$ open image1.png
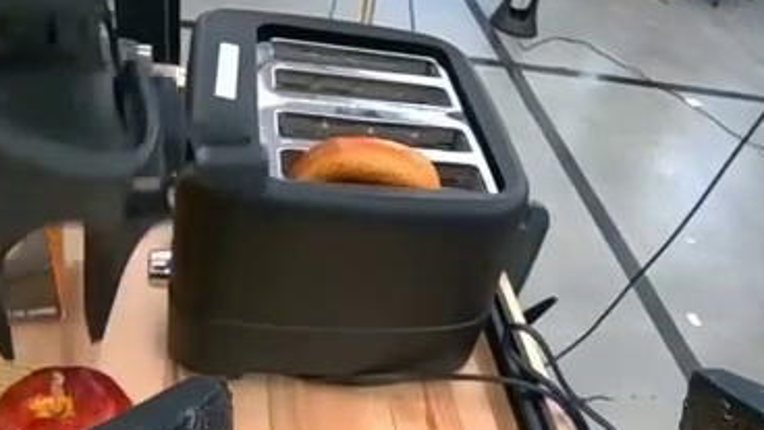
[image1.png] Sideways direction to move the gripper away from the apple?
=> right
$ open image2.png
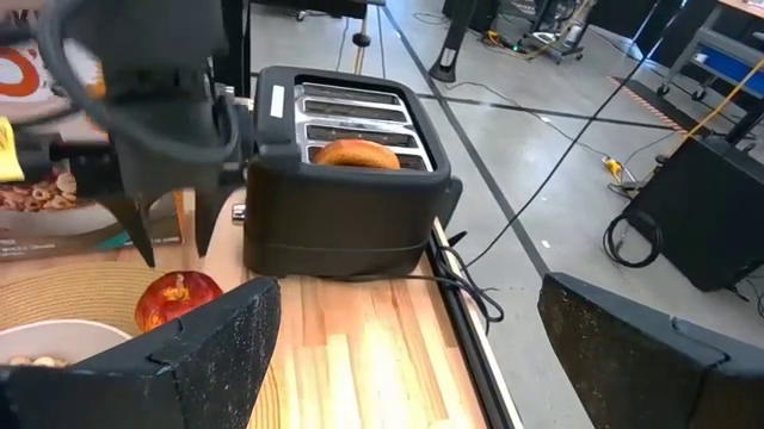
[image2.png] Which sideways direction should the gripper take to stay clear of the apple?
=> right
